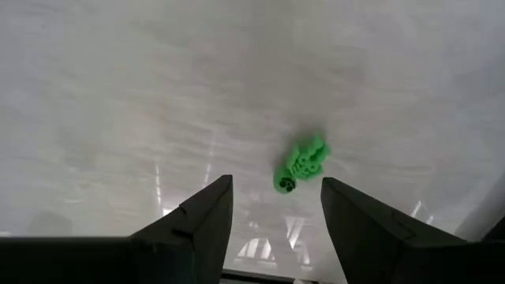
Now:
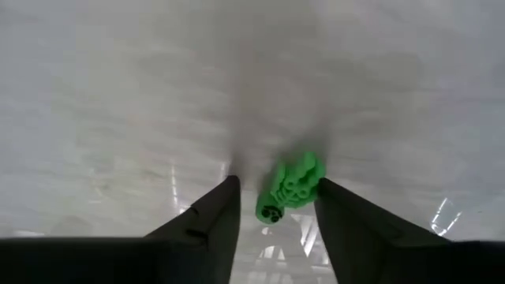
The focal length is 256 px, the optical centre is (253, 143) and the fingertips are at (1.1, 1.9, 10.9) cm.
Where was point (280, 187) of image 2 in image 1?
[295, 162]
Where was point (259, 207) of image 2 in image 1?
[277, 180]
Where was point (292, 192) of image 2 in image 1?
[304, 167]
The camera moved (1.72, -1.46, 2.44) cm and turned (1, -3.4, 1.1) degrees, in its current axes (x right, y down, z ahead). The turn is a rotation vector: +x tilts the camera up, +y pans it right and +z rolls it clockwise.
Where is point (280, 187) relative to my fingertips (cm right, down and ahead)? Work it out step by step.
Match in image 1: (295, 162)
Lens distortion: small
Corrected for the turn = (295, 162) rotated by (-1, 3.4, -1.1) degrees = (311, 166)
Parallax in x = 311 - 280 = 31 px
Pixels from centre = 311 - 253 = 58 px
Depth = (focal length * move right - pixels from centre * move ahead) / parallax = (256 * 1.72 - 58 * 2.44) / 31 = (440.32 - 141.52) / 31 = 298.8 / 31 = 9.6 cm
Right of the camera = (x - centre x) * depth / focal length = (280 - 253) * 9.6 / 256 = 1.0 cm
Down from the camera = (y - centre y) * depth / focal length = (187 - 143) * 9.6 / 256 = 1.6 cm
From the fingertips = (right, down, depth) - fingertips = (1.0, 1.6, 9.6) - (1.1, 1.9, 10.9) = (-0.1, -0.3, -1.3) cm
Between the fingers? yes
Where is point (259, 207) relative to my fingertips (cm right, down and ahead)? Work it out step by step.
Match in image 1: (277, 180)
Lens distortion: small
Corrected for the turn = (277, 180) rotated by (-1, 3.4, -1.1) degrees = (293, 184)
Parallax in x = 293 - 259 = 34 px
Pixels from centre = 293 - 253 = 40 px
Depth = (focal length * move right - pixels from centre * move ahead) / parallax = (256 * 1.72 - 40 * 2.44) / 34 = (440.32 - 97.6) / 34 = 342.72 / 34 = 10.1 cm
Right of the camera = (x - centre x) * depth / focal length = (259 - 253) * 10.1 / 256 = 0.2 cm
Down from the camera = (y - centre y) * depth / focal length = (207 - 143) * 10.1 / 256 = 2.5 cm
From the fingertips = (right, down, depth) - fingertips = (0.2, 2.5, 10.1) - (1.1, 1.9, 10.9) = (-0.9, 0.6, -0.8) cm
Between the fingers? yes
